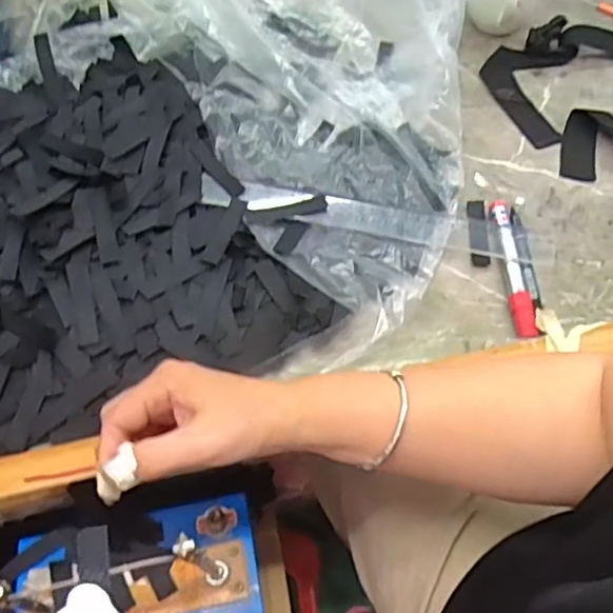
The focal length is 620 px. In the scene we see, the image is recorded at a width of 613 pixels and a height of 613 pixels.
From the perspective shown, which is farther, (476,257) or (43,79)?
(43,79)

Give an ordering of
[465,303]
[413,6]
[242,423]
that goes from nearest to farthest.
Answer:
[242,423]
[465,303]
[413,6]

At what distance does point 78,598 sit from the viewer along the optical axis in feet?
1.040

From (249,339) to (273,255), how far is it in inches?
2.88

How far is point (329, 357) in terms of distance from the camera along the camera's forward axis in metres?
0.473

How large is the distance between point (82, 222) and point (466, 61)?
1.448 feet

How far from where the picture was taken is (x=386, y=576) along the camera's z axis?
1.706 ft

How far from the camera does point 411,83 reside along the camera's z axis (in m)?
0.637

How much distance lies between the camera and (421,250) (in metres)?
0.517

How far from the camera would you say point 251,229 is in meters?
0.520

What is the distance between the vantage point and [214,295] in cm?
50.0

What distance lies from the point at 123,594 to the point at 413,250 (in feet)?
1.123

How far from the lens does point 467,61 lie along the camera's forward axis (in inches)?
26.67

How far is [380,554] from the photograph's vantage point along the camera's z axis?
1.717 feet

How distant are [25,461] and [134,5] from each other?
0.419m

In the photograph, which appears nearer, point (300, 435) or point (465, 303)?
point (300, 435)

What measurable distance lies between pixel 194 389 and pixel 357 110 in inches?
13.05

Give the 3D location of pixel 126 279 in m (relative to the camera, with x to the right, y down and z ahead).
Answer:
(-0.144, -0.021, 0.498)

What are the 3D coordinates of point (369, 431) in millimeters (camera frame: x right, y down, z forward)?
(38, 75, 376)

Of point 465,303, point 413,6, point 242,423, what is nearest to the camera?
point 242,423

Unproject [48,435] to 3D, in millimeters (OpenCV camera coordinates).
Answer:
(-185, 92, 446)

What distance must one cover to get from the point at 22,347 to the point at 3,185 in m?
0.158

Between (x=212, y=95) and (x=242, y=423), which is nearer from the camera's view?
(x=242, y=423)
